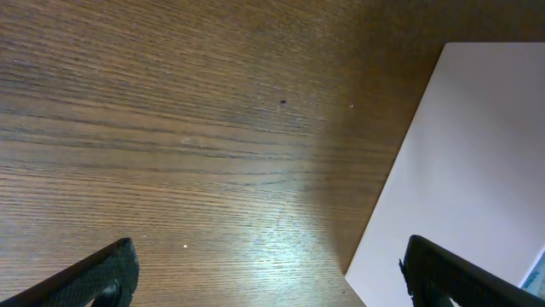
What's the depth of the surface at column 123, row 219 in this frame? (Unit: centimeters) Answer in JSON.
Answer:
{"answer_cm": 14.6}
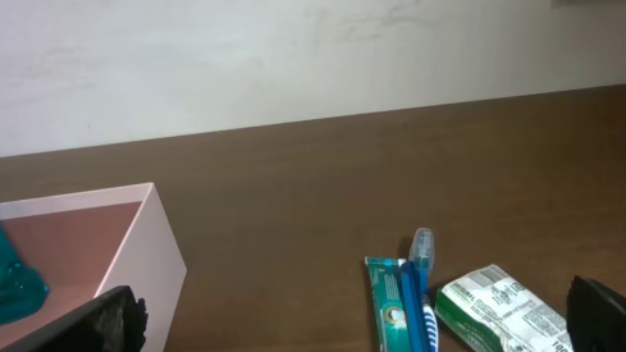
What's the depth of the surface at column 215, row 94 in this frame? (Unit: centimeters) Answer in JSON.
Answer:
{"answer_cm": 60.7}
